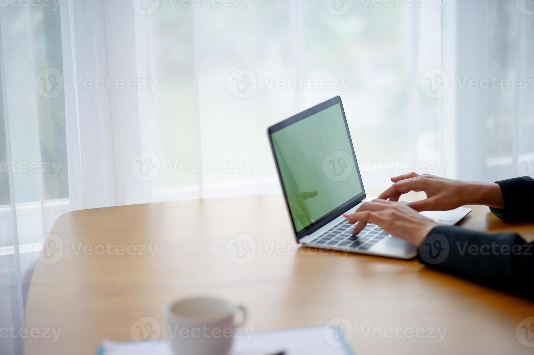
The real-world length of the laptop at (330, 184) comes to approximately 1.1 feet.
